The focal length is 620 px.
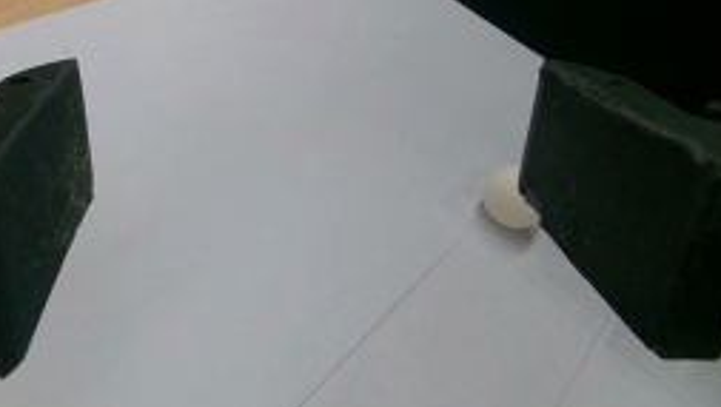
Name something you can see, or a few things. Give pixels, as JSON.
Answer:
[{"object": "ball", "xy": [508, 197]}]

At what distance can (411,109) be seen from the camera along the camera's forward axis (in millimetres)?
468

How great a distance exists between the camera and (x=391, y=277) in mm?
356

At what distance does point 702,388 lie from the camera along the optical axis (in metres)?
0.388

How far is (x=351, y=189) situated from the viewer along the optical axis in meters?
0.390

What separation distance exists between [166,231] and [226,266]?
37mm

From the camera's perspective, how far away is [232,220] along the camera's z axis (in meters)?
0.340

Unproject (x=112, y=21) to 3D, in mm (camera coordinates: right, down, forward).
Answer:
(-176, -130, 413)

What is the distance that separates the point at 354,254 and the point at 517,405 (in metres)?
0.111

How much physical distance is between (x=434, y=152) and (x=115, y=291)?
9.56 inches

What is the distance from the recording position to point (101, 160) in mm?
331

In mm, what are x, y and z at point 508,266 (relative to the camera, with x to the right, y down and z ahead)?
(88, 37, 397)

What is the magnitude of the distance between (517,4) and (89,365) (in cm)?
111.0

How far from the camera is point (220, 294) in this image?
0.308m

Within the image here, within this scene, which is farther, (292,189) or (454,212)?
(454,212)

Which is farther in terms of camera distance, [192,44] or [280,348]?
[192,44]

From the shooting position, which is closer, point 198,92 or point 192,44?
point 198,92

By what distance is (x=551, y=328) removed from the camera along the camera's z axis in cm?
37.5
